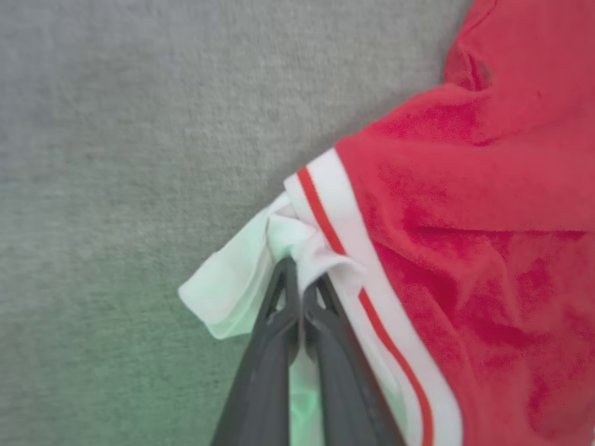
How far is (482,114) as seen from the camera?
12.7 cm

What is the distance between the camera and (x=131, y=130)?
107 millimetres

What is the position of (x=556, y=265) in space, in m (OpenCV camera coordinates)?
(0.116, 0.019, 0.139)

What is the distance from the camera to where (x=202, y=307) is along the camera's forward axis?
10.5 cm

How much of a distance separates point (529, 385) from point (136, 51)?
0.681 feet

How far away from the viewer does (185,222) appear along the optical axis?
110mm

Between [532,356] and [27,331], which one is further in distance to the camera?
[532,356]

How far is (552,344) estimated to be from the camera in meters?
0.139

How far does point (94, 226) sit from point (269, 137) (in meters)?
0.066

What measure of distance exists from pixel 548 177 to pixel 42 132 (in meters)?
0.183

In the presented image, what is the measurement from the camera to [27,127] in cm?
10.0

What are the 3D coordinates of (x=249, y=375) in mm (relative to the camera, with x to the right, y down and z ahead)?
(-9, 29, 62)

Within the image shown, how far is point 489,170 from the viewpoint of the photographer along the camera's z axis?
4.71 inches

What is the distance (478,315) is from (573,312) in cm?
5.2

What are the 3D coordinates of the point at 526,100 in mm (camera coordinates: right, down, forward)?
(98, -52, 132)

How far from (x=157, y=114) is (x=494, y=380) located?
166mm

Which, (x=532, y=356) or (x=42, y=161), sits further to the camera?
(x=532, y=356)

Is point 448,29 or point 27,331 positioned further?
point 448,29

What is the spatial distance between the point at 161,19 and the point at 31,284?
99 millimetres

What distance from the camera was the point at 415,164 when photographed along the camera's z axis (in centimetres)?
11.5

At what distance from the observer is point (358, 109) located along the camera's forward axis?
0.124 metres
